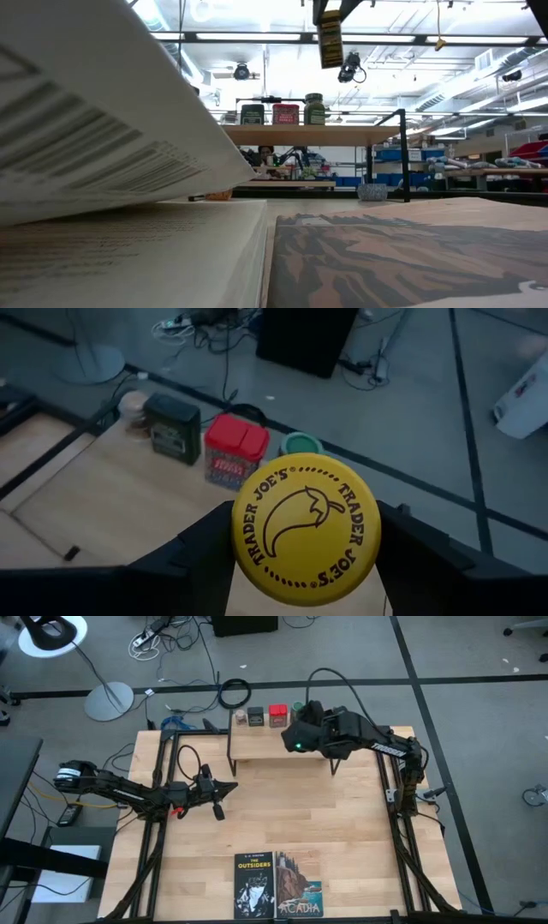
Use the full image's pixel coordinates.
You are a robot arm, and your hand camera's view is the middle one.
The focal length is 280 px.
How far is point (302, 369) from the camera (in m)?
2.13
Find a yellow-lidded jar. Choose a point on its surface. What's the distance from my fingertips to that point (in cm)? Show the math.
Where the fingertips would meet: pixel (303, 511), depth ≈ 10.9 cm
Yellow-lidded jar: pixel (305, 530), depth ≈ 8.2 cm
Ahead = object depth - fingertip depth = 8.2 - 10.9 = -2.7 cm
Right of the fingertips ≈ -0.2 cm
Down from the fingertips ≈ 0.1 cm
Total distance = √(ahead² + right² + down²) = √((-2.7)² + (-0.2)² + 0.1²) = 2.7 cm
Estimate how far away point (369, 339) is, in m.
2.66
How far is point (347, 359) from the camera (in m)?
2.34
